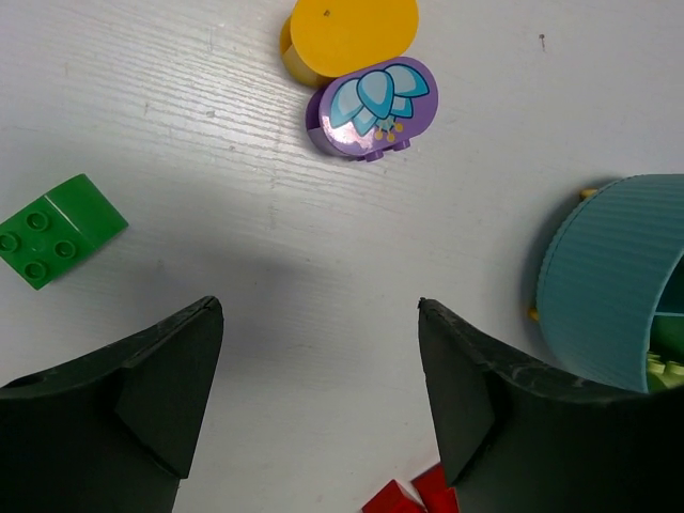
Only counting the approach direction, the lime green lego at (48, 237) is forward of the fingertip plane by forty-five millimetres.
From the hand's current position, the lime green lego at (48, 237) is to the left.
